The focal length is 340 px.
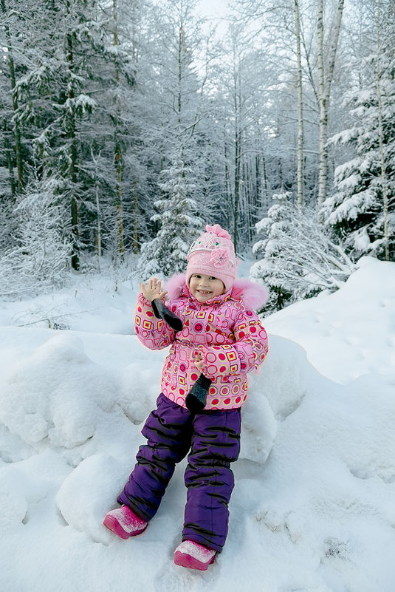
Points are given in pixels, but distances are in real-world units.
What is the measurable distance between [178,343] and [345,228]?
23.0 feet

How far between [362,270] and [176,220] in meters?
7.96

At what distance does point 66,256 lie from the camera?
410 inches

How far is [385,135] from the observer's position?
7223 millimetres

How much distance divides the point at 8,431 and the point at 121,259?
44.6 feet

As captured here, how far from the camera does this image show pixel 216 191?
21703 mm

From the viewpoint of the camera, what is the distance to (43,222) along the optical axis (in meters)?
9.94

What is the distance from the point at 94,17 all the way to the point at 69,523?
15808mm

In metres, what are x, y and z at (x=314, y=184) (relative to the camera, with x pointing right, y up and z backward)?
(8.20, 7.84, -23.84)

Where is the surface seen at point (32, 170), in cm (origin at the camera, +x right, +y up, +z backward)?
(-696, 528, -1427)

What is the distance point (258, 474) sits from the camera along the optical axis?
5.81ft

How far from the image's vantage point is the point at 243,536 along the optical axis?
1.46 meters

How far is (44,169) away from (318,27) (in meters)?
9.78

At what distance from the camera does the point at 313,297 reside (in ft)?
21.3

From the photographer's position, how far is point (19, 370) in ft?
6.44

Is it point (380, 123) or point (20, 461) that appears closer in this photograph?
point (20, 461)

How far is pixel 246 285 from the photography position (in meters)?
2.02

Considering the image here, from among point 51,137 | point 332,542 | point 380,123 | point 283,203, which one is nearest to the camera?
point 332,542

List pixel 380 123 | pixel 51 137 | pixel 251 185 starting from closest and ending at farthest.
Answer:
pixel 380 123 < pixel 51 137 < pixel 251 185

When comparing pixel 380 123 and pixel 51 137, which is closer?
pixel 380 123

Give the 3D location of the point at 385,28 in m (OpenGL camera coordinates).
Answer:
(3.67, 5.21, -6.62)

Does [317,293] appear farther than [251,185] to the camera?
No

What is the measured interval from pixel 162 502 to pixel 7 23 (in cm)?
1437
